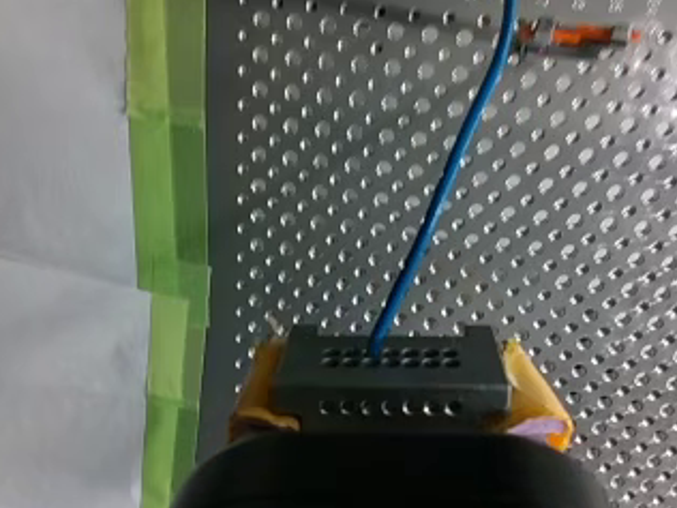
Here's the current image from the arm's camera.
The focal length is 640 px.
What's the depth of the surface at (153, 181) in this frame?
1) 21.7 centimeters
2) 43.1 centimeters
2
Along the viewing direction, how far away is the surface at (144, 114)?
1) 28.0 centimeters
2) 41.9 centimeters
2
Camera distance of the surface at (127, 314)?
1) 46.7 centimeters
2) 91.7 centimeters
1
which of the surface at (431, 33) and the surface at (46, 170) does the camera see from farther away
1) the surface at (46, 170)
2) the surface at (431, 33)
1
